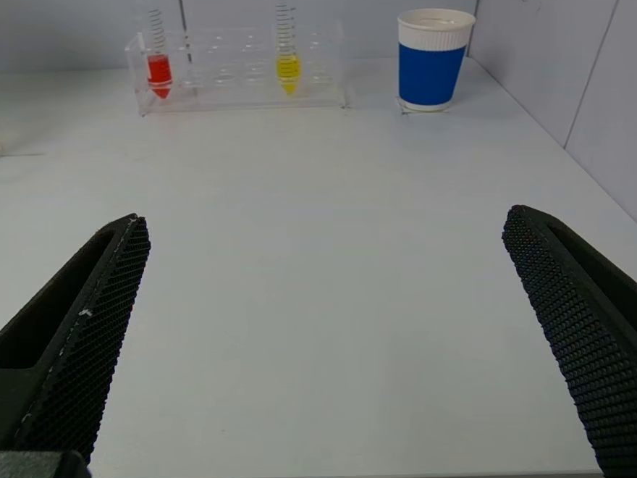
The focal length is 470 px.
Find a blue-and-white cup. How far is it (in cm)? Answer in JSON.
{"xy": [436, 29], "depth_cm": 45.5}
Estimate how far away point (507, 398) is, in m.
0.239
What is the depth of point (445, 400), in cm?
23.9
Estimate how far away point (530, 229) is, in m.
0.112
